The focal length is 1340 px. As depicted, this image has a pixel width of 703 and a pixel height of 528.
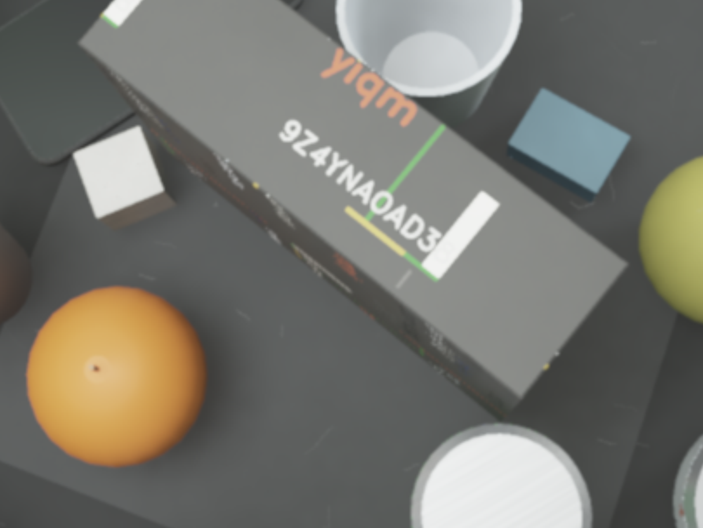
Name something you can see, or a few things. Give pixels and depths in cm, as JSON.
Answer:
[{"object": "can", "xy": [500, 514], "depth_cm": 49.9}, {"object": "block", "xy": [566, 145], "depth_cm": 62.1}]

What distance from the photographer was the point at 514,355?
0.46 metres

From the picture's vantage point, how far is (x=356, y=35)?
0.58 m

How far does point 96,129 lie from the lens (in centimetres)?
65.2

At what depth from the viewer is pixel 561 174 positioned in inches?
24.43

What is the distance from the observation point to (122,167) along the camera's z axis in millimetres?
622

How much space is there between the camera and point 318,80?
480mm

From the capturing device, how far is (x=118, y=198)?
24.39 inches

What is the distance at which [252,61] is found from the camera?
0.48m
